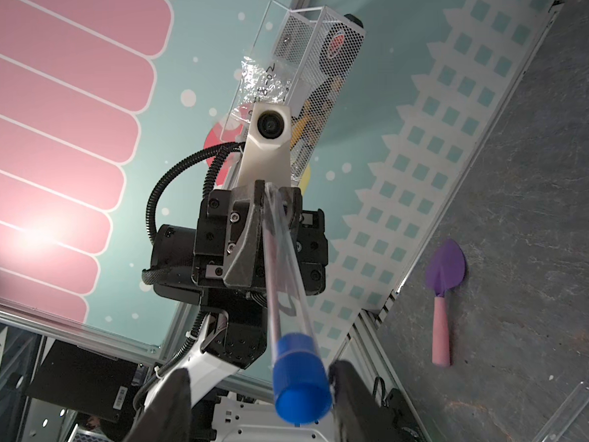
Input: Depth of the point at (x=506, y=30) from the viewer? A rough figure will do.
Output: 69 cm.
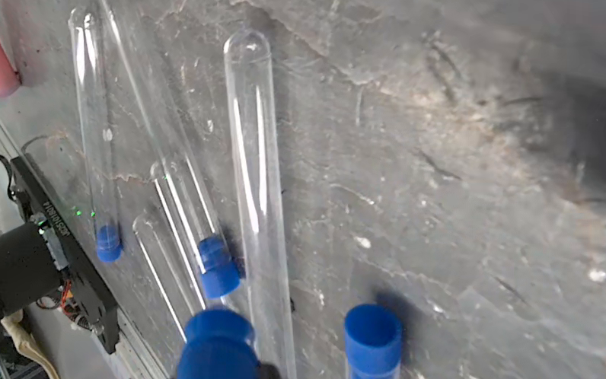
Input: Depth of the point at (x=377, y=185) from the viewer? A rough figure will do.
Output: 14 cm.
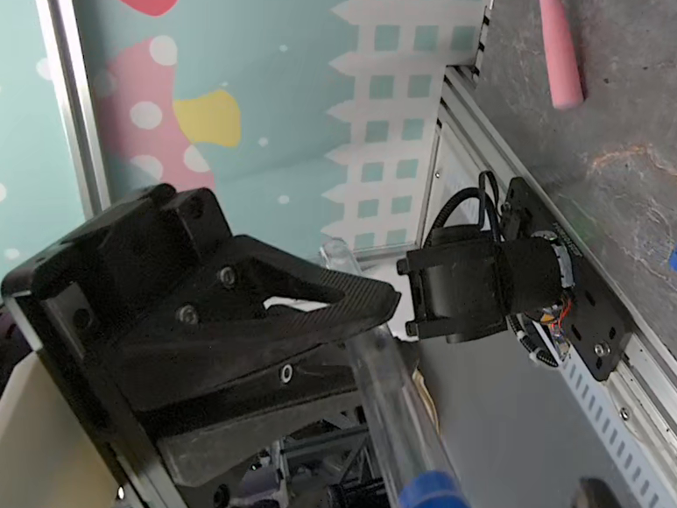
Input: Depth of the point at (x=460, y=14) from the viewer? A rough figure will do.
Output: 69 cm.
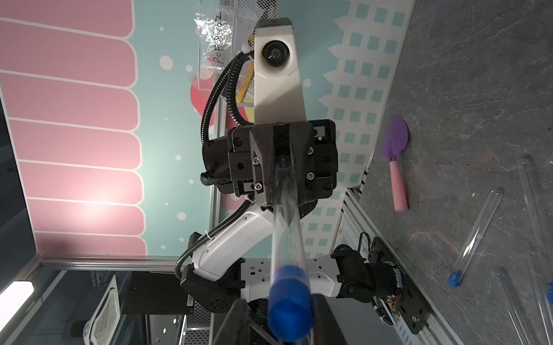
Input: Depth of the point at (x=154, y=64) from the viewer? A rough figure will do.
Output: 63 cm.
